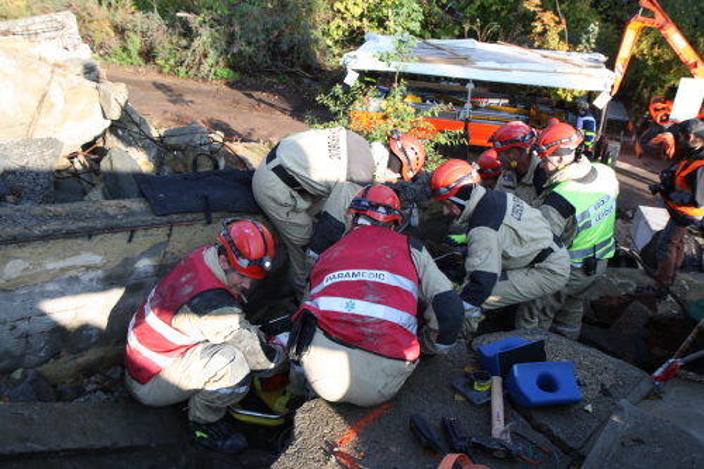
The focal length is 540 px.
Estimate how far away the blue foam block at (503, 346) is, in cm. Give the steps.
Opposite edges: (520, 337), (488, 373)
Physical size ≈ 30.4 cm
Apparent size = √((520 - 488)² + (373 - 337)²) = 48 px
Depth = focal length × physical size / apparent size = 540 × 30.4 / 48 = 342.0 cm
